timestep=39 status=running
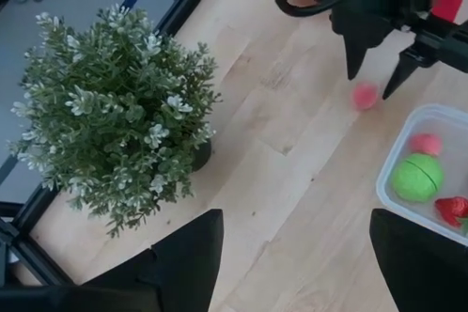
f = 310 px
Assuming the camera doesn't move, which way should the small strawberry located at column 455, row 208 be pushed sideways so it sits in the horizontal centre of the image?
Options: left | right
left
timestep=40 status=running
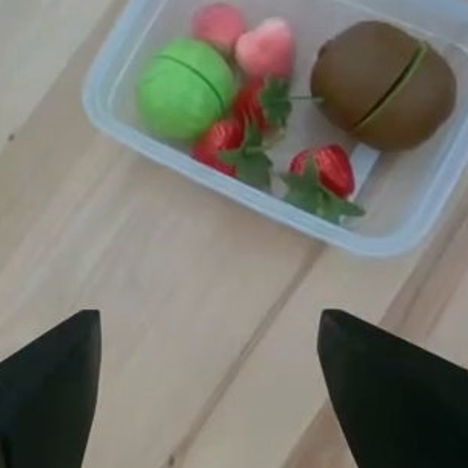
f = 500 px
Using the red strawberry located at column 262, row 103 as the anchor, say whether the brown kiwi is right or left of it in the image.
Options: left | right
right
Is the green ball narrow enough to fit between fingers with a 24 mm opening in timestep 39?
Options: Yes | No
No
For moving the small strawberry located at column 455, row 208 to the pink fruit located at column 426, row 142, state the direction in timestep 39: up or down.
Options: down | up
up
